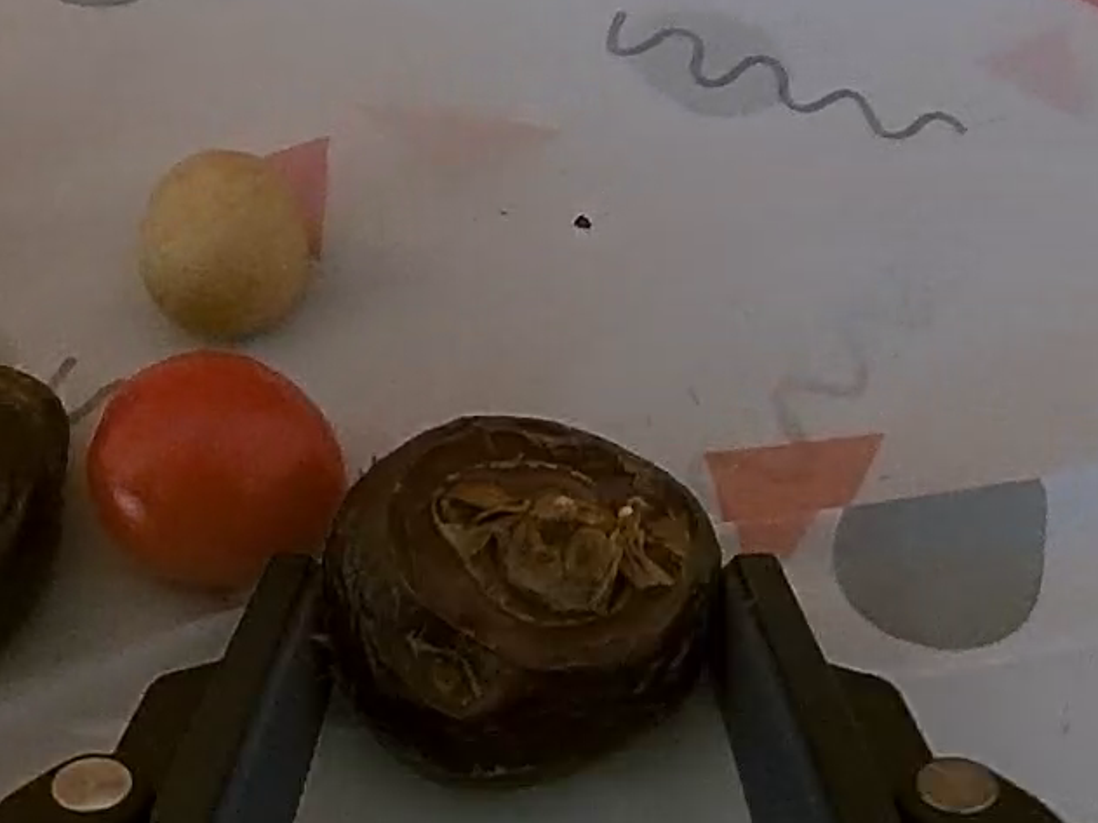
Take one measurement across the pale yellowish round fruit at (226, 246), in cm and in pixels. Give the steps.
Real size ≈ 2.7 cm
Endpoints: (137, 239), (318, 255)
Apparent size = sqrt((318 - 137)^2 + (255 - 239)^2) = 182 px
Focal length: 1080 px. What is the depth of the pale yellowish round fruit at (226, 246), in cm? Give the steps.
Depth = focal length * real size / apparent size = 1080 * 2.7 / 182 = 16.0 cm
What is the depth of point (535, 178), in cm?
17.5
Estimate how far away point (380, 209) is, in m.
0.171
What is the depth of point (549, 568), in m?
0.108
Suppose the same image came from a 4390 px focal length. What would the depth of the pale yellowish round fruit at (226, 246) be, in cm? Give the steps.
Depth = focal length * real size / apparent size = 4390 * 2.7 / 182 = 65.1 cm
